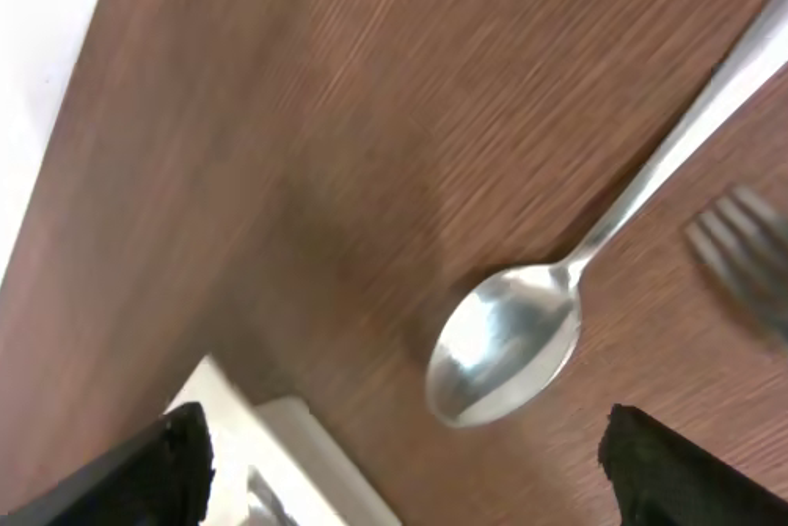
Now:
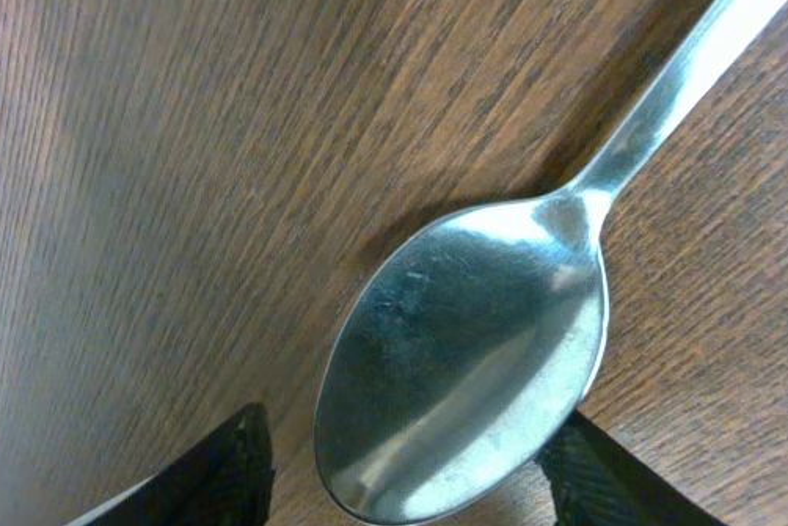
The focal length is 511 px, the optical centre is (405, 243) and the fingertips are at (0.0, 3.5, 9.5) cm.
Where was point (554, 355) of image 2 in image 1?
[549, 343]
